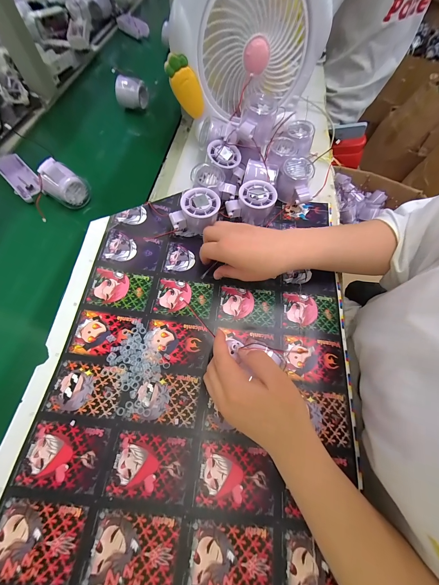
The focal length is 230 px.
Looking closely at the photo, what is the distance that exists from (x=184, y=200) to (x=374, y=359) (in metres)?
0.33

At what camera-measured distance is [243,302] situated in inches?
13.27

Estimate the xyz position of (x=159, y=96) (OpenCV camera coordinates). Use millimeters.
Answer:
(-140, -462, 544)

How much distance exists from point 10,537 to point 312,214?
55.6 centimetres

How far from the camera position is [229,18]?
33.4 cm

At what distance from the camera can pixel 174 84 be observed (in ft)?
1.23

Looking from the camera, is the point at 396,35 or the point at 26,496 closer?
the point at 26,496

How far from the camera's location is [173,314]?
12.89 inches

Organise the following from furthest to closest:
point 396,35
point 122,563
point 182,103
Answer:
1. point 396,35
2. point 182,103
3. point 122,563

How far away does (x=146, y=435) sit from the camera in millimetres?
260

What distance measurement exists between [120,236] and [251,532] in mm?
397

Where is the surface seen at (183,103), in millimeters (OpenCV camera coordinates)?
(-63, -327, 400)

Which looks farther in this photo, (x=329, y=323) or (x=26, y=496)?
(x=329, y=323)

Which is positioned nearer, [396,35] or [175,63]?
[175,63]

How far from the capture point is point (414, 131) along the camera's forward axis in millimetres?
1233

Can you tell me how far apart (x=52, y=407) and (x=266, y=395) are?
24.5 centimetres

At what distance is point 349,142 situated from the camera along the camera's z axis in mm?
985

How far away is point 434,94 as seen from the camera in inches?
45.96

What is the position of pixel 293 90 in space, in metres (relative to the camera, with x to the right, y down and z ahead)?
(0.138, -0.379, 0.433)

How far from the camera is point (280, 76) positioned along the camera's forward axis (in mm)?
414

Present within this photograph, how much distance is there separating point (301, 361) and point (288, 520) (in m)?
0.16

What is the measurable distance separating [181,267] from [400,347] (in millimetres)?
287

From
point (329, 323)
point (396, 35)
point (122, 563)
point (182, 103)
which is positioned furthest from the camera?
point (396, 35)
